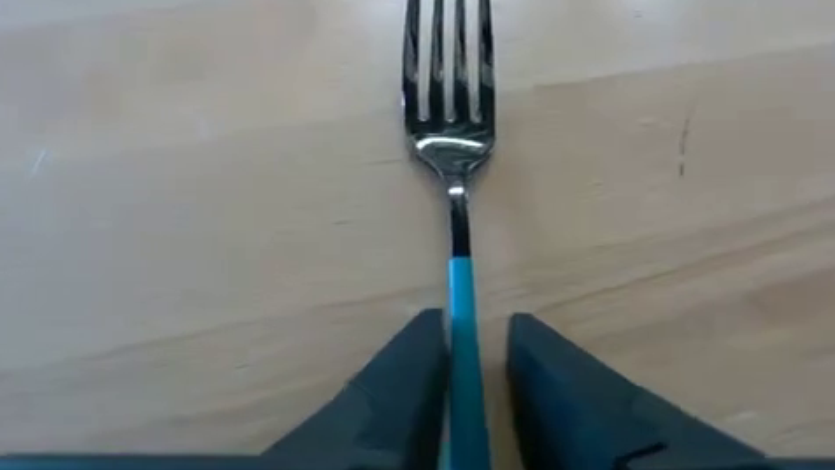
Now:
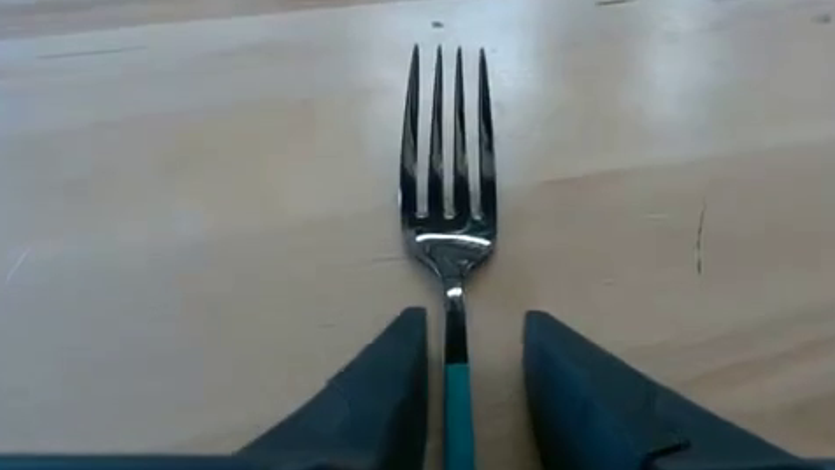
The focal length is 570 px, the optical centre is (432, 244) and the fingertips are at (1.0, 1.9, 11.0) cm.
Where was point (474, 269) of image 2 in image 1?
[475, 169]
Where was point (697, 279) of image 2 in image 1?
[679, 181]
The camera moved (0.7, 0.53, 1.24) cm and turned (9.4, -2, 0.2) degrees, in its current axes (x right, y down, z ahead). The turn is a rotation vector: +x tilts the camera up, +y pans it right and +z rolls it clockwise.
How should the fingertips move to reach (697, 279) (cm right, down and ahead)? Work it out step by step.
In image 1: (679, 181)
Lens distortion: small
Without the rotation = (679, 181) rotated by (-9.4, 2, -0.2) degrees = (702, 274)
Shift in x = 702 − 697 = 5 px, too small to triangulate
Estimated depth ≈ 12.9 cm
Right of the camera = (x − centre x) × depth / focal length = (697 − 432) × 12.9 / 570 = 6.0 cm
Down from the camera = (y − centre y) × depth / focal length = (279 − 244) × 12.9 / 570 = 0.8 cm
Offset = (right, down, depth) − fingertips = (6.0, 0.8, 12.9) − (1.0, 1.9, 11.0) = (5.0, -1.1, 1.9) cm
Between the fingers? no
